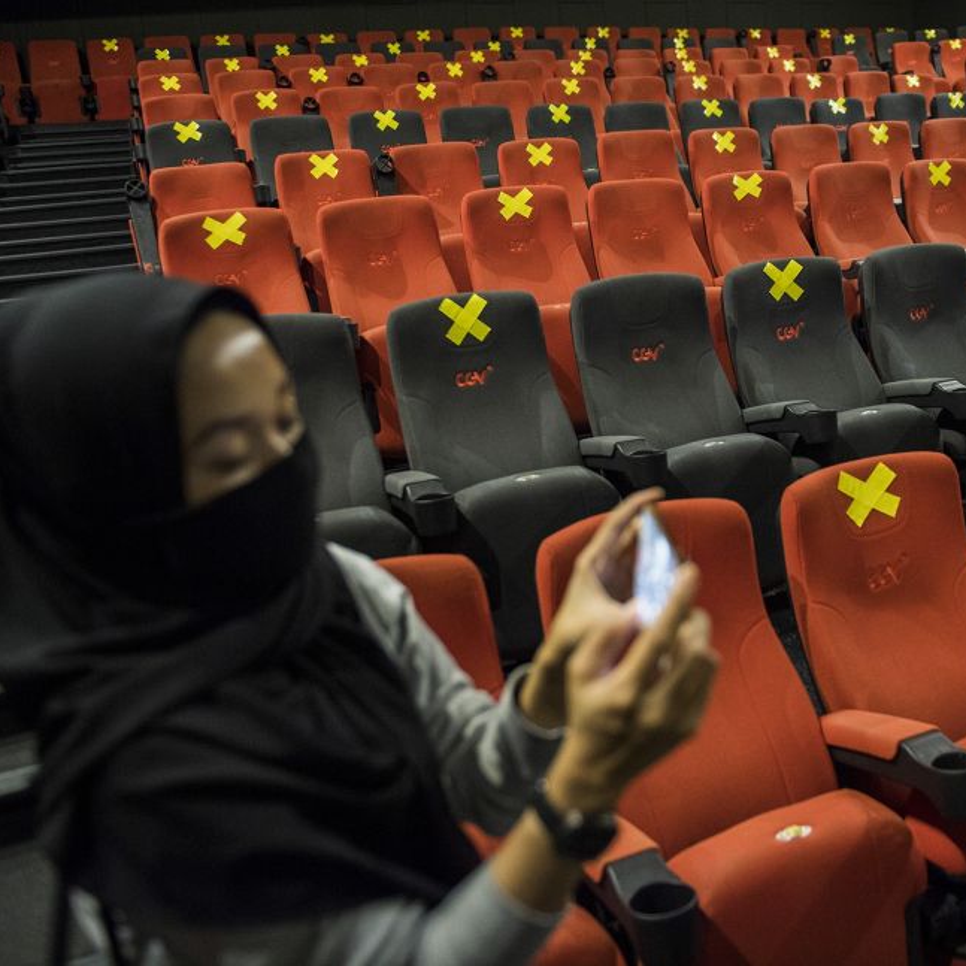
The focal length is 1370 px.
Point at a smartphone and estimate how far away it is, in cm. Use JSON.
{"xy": [654, 569], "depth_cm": 106.6}
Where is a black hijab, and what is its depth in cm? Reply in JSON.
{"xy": [181, 635], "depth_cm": 102.2}
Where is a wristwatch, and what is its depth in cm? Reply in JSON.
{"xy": [574, 827], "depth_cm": 101.4}
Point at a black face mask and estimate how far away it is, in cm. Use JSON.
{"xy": [227, 541], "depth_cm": 104.5}
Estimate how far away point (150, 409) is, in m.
0.989
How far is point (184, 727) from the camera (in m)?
0.974
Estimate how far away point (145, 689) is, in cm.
98.5
